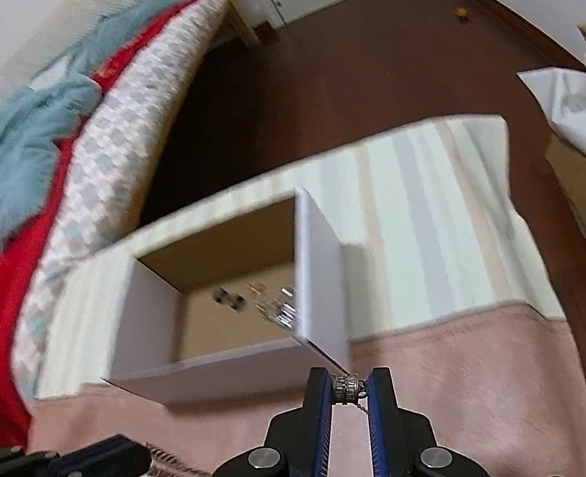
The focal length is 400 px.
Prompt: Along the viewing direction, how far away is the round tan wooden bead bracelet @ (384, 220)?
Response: No round tan wooden bead bracelet in view, so I can't say.

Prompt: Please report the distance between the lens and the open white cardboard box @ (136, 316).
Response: The open white cardboard box @ (136, 316) sits about 331 mm away.

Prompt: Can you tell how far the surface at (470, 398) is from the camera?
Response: Somewhere near 214 mm.

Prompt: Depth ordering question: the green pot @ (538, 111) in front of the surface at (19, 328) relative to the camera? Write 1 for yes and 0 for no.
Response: This photo doesn't show any green pot.

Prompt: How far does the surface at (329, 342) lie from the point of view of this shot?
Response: The surface at (329, 342) sits about 241 mm away.

